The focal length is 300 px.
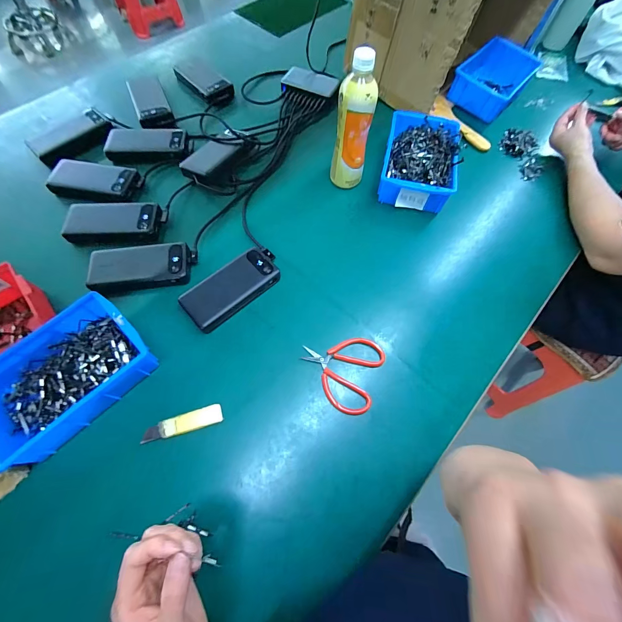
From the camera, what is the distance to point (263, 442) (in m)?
0.445

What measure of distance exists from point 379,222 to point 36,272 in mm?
661

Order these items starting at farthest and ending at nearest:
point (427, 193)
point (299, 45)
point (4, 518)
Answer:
1. point (299, 45)
2. point (427, 193)
3. point (4, 518)

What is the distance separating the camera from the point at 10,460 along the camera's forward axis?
0.347 metres

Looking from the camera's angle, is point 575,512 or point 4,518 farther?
point 4,518

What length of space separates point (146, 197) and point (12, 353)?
1.128 ft

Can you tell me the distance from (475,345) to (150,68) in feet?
3.176

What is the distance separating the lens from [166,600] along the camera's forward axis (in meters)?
0.238

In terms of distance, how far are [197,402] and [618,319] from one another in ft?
2.931

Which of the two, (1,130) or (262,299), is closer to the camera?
(262,299)

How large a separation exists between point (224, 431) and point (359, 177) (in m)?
0.512

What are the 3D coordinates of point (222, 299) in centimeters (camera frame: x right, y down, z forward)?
(-14.1, -1.8, 48.4)

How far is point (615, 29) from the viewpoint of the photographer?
80.7 cm

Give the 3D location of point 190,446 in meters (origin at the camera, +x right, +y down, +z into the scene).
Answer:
(-0.166, 0.187, 0.422)

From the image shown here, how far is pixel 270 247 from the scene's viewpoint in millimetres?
560

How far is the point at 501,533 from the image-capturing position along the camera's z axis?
96 mm

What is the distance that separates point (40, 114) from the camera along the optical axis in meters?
0.695

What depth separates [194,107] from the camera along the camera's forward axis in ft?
2.315

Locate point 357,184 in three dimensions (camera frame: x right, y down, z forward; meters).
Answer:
(0.097, -0.261, 0.628)

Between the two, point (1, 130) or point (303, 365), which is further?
point (1, 130)

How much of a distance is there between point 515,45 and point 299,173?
703 mm

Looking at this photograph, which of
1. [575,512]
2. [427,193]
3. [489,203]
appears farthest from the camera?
[489,203]

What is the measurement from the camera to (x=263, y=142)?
64.3cm
